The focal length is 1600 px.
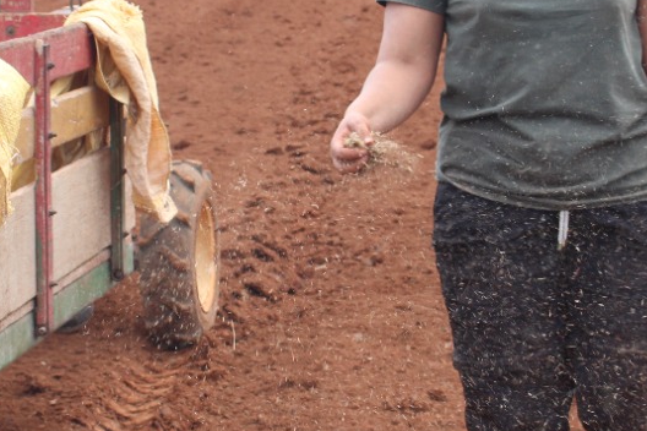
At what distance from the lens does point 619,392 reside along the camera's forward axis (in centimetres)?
347

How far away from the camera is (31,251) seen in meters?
3.83

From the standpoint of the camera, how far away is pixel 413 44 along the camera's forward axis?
354cm

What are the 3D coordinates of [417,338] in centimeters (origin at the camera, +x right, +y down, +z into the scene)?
(35, 45, 593)

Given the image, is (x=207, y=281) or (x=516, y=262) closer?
(x=516, y=262)

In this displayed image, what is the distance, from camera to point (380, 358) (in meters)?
5.73

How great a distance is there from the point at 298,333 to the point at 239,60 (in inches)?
225

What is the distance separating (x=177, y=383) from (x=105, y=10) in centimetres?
169

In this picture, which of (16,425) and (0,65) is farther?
(16,425)

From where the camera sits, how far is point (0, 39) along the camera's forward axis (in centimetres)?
489

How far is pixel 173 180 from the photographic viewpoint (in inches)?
225

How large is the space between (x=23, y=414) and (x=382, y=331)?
4.67 ft

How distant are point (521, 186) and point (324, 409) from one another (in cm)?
203

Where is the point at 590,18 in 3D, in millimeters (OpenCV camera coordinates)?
(563, -415, 3369)

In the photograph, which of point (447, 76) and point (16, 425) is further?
point (16, 425)

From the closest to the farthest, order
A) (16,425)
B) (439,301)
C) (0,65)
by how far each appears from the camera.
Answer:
(0,65)
(16,425)
(439,301)

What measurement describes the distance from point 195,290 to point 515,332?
238 centimetres

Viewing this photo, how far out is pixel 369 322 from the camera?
6118 mm

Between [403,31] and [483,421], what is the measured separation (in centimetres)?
87

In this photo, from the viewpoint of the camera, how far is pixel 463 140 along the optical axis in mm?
3485

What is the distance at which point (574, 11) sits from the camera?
336 centimetres

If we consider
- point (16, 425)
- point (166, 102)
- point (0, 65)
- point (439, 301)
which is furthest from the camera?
point (166, 102)

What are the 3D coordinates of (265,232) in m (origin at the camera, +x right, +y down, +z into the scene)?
(-0.27, 0.08, 7.31)
